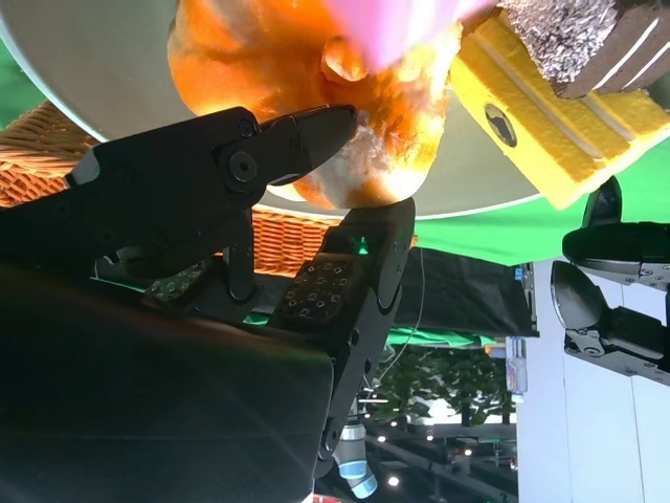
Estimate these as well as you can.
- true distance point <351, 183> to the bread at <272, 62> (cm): 4.0
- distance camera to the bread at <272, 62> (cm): 11.0
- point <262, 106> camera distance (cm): 11.4
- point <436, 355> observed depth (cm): 402.2
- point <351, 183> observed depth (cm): 12.3
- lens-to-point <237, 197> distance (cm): 8.0
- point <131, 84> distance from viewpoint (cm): 15.9
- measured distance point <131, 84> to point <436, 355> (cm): 414.7
